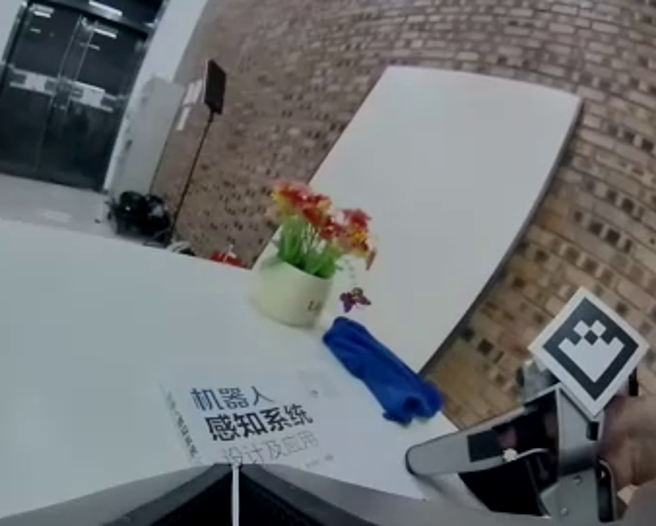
Q: Point to a book.
A: (259, 420)
